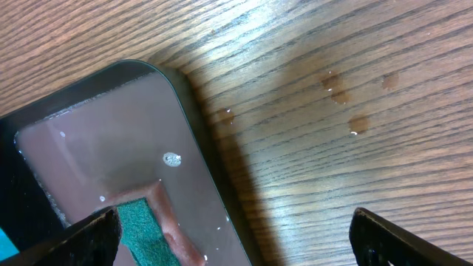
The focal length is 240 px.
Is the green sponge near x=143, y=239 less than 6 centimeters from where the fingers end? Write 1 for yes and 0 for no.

0

